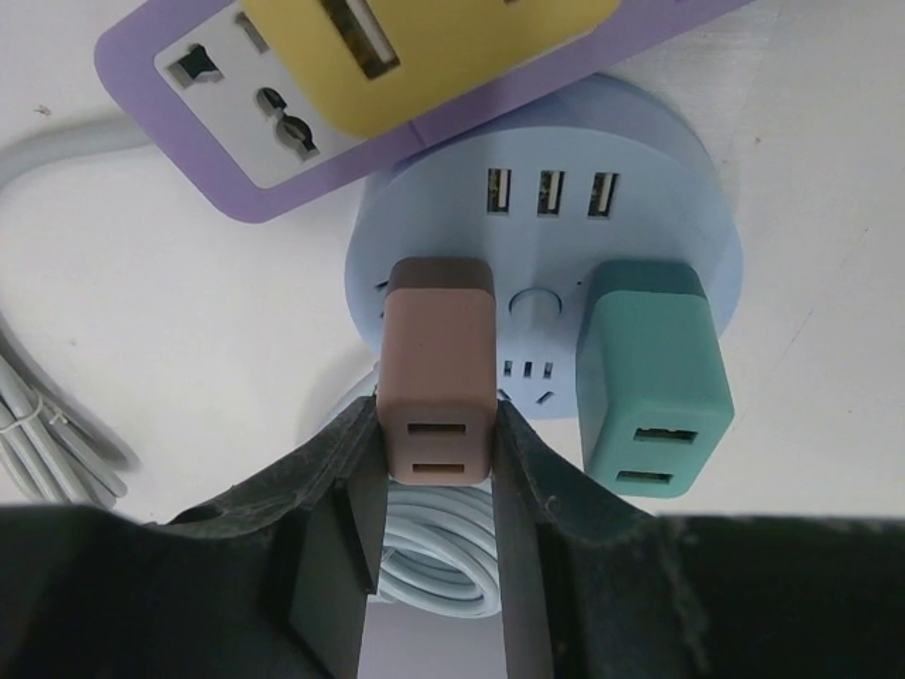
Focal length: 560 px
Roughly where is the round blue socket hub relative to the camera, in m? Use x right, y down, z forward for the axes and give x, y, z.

(0.030, -0.039, 0.127)

